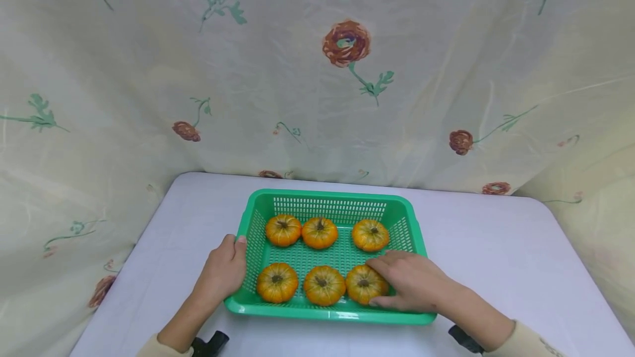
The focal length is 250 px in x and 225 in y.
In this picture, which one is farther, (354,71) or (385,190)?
(385,190)

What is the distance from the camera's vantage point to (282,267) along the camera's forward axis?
19.35 inches

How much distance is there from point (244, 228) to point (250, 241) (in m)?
0.038

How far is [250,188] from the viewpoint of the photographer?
0.712 metres

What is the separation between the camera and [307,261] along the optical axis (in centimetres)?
54.9

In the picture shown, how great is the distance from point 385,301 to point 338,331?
0.398ft

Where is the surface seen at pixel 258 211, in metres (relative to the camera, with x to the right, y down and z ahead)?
(-0.111, 0.080, 0.544)

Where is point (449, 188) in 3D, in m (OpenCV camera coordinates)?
(0.379, 0.034, 0.683)

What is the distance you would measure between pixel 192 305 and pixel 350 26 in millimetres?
498

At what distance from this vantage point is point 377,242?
1.738 feet

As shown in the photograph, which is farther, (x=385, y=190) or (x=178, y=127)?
(x=385, y=190)

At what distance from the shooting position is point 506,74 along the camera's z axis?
0.403 m

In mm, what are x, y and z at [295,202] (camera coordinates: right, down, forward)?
(-35, 68, 618)

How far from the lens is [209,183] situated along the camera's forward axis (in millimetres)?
695

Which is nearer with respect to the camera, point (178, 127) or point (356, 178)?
point (178, 127)

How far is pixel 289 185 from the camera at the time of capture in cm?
70.6

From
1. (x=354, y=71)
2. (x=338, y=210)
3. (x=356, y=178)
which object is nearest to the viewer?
(x=354, y=71)

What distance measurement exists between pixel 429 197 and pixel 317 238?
35.0 centimetres

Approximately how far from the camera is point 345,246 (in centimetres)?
57.0

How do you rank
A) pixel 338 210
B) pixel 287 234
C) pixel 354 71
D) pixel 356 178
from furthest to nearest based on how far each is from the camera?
pixel 356 178 > pixel 338 210 > pixel 287 234 > pixel 354 71

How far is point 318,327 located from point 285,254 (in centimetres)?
16.6

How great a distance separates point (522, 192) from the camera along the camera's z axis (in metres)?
0.674

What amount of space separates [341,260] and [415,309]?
18.8 centimetres
